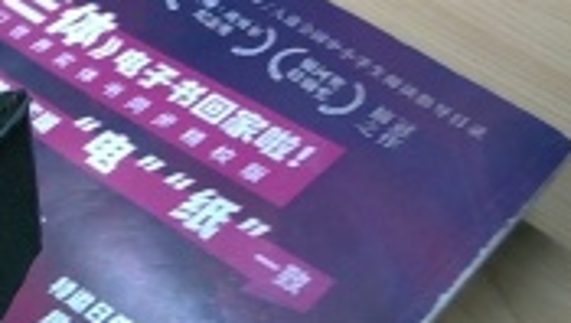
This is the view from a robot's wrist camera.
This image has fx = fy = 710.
Prompt: Taking depth into account, what's the distance between the top cover seen at column 132, row 92 and pixel column 295, row 4? Measure in centimetres. Just the number.
Response: 6.0

Prompt: Distance of pixel column 295, row 4 from the lens? Measure in centimetres. Just the number.
Response: 22.1

Prompt: depth of the top cover seen at column 132, row 92
Measure in centimetres. Just the number.
Response: 19.9

Prompt: Distance between pixel column 327, row 125 and pixel column 474, row 86 please
Measure in centimetres. Just the number.
Response: 4.5

Prompt: How far away does pixel column 168, row 216 sit from the point where this was shot? Measure in centimetres. Just the number.
Response: 17.7

Prompt: Find the distance between pixel column 474, row 86 and the camera. Measure in centimetres. Just the number.
Response: 20.4

Prompt: For this image, determine the depth of pixel column 154, row 148. Measure in centimetres. Just the number.
Response: 18.8

Prompt: So is pixel column 533, row 236 further from the camera than 10 cm, would you say? Yes or no?
Response: yes

